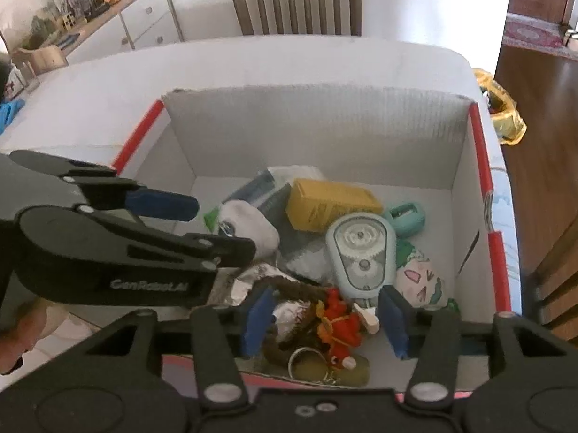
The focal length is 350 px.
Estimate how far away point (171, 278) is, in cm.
12.8
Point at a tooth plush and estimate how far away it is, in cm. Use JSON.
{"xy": [246, 226], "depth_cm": 24.0}
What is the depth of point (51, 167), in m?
0.152
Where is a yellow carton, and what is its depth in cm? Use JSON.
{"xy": [330, 203], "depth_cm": 25.9}
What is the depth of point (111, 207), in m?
0.180
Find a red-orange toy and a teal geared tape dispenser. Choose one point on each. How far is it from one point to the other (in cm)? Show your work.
Red-orange toy: at (340, 320), depth ≈ 20.7 cm
Teal geared tape dispenser: at (361, 254), depth ≈ 23.5 cm
Offset across the image ≈ 4.1 cm
Depth offset = 23.5 − 20.7 = 2.8 cm
Straight-line distance = √(offset across the image² + depth offset²) = √(4.1² + 2.8²) = 5.0 cm
